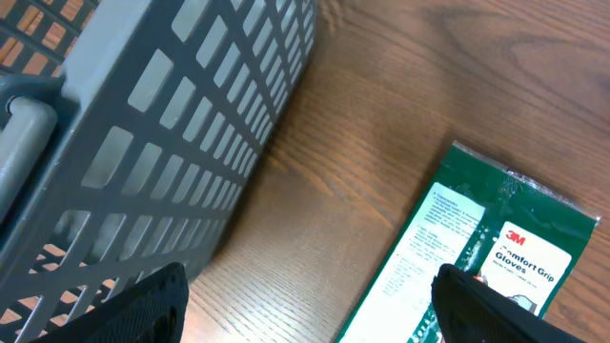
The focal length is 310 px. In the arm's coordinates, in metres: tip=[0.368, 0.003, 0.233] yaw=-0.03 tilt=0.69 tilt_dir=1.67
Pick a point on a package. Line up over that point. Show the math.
Package: at (490, 224)
Spot straight below the gripper: (328, 255)
Offset right in the picture ≈ 0.149 m
Offset up in the picture ≈ 0.031 m
Picture right, in the arm's axes = (cos(yaw), sin(yaw)) = (cos(-0.03), sin(-0.03)) = (1.000, -0.030)
Picture up, in the arm's axes = (-sin(yaw), cos(yaw)) = (0.030, 1.000)
Move = offset right × picture right + offset up × picture up = 0.149 × (1.000, -0.030) + 0.031 × (0.030, 1.000) = (0.150, 0.027) m
New position = tip + move = (0.368, 0.003) + (0.150, 0.027) = (0.518, 0.030) m
Length of the move = √(0.150² + 0.027²) = 0.152 m
Lined up before the move (within 0.02 m)? 0.152 ≥ 0.02, so no
